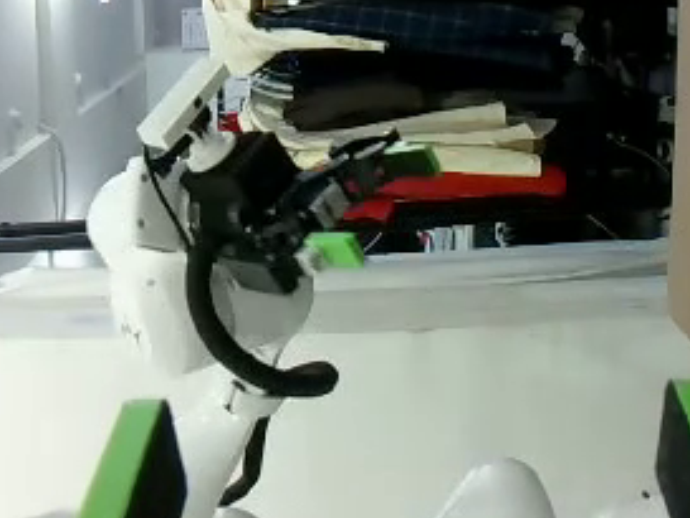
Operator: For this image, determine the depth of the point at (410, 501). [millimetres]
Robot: Close to 2094 millimetres.
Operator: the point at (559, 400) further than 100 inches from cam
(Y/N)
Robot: N
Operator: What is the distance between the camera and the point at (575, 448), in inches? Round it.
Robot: 82 inches, roughly.
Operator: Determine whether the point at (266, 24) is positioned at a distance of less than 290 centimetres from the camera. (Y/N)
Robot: Y
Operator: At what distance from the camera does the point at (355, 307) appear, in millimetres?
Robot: 2084 millimetres or so.
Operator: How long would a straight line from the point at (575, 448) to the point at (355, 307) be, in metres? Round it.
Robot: Somewhere around 0.62 metres.
